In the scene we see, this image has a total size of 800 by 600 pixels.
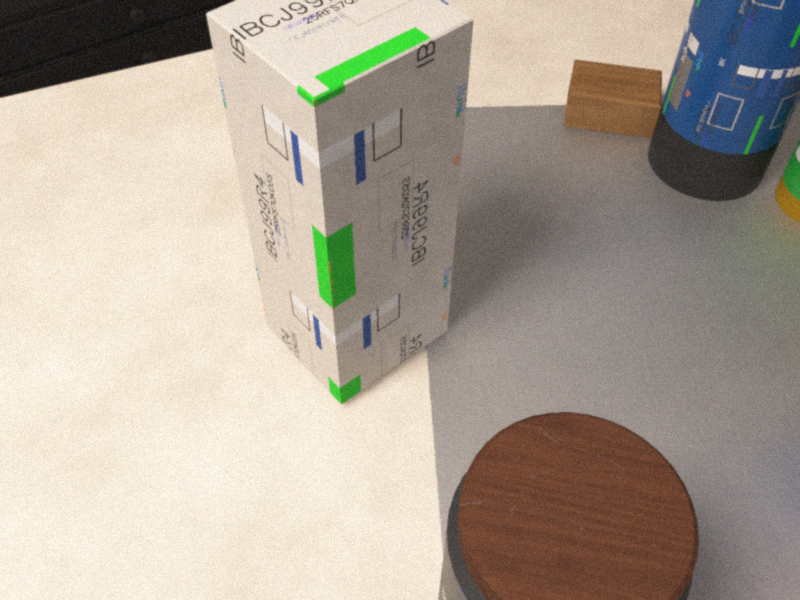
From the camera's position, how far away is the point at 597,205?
53.6cm

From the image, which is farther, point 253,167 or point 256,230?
point 256,230

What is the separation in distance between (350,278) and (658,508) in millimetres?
166

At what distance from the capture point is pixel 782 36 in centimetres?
44.4

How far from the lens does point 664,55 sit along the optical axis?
0.641m

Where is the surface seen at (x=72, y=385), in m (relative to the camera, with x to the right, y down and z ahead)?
(-0.176, 0.046, 0.452)

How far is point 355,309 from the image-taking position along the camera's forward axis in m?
0.391

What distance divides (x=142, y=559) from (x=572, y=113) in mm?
388

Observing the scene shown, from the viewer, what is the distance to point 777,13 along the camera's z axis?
0.435 meters

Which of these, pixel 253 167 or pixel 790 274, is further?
pixel 790 274

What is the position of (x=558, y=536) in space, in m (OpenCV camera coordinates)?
(0.049, 0.074, 0.261)

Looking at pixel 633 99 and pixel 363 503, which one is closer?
pixel 363 503

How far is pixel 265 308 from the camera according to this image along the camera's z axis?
45.8 centimetres

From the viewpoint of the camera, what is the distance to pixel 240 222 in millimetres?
528

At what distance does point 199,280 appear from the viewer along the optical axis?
1.636 feet

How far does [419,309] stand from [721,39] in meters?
0.224

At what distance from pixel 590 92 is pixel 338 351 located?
27.6cm
